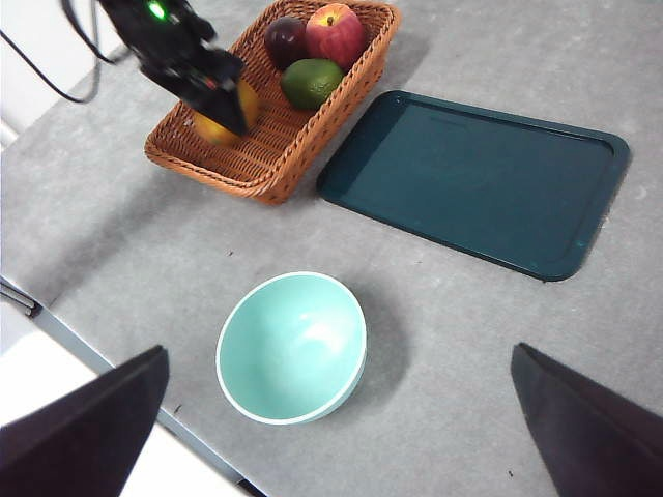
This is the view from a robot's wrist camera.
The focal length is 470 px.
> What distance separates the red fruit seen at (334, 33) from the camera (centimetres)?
51.7 cm
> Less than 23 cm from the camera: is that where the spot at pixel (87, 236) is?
no
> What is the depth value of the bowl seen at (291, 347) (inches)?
16.2 in
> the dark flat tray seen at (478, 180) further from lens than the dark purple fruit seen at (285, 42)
no
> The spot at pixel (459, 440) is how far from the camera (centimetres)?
33.8 cm
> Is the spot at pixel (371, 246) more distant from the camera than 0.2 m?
yes
